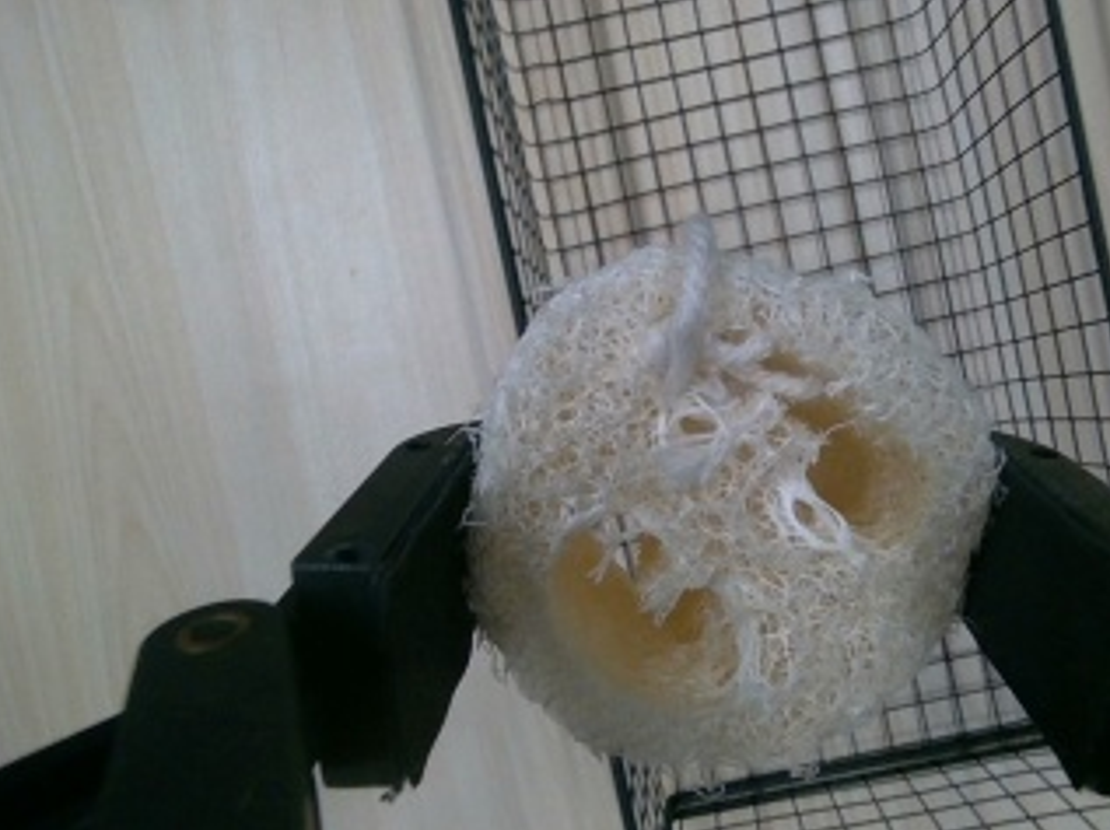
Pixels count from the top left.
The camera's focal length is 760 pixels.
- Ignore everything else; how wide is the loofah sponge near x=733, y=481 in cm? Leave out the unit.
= 5.1
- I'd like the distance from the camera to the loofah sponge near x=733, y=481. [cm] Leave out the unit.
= 6.9
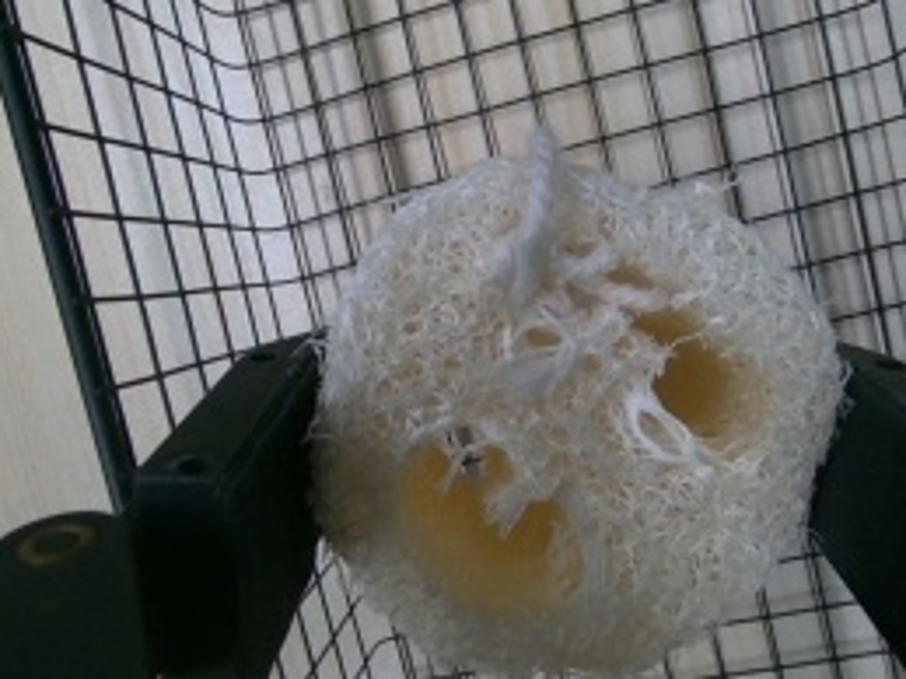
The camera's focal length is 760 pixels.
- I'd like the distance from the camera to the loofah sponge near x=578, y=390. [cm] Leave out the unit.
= 6.9
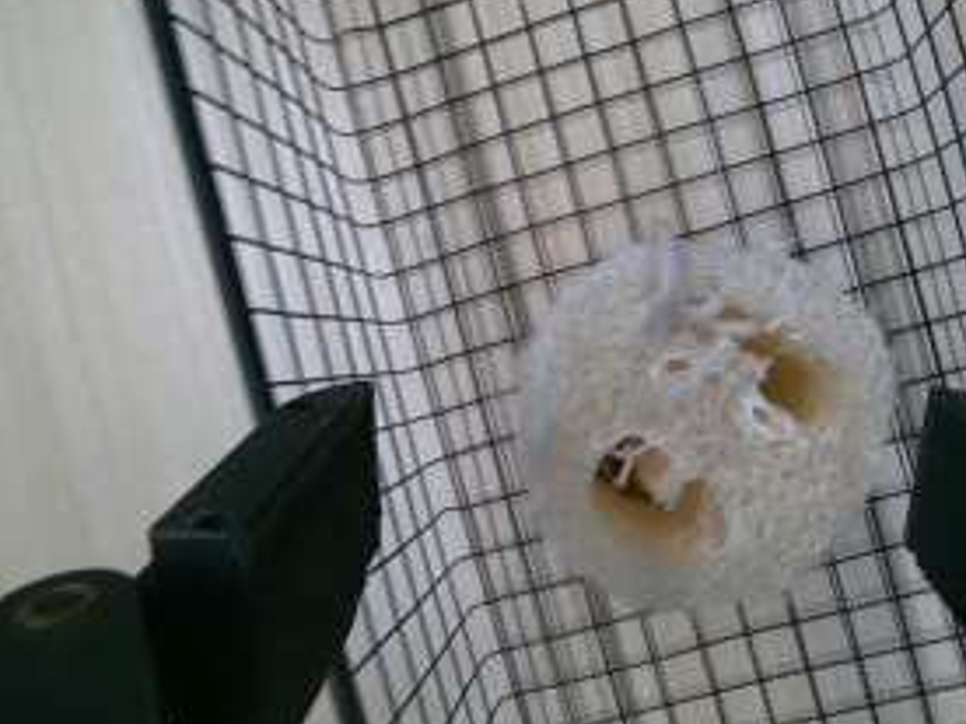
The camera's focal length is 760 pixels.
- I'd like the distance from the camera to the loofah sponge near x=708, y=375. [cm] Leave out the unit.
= 11.6
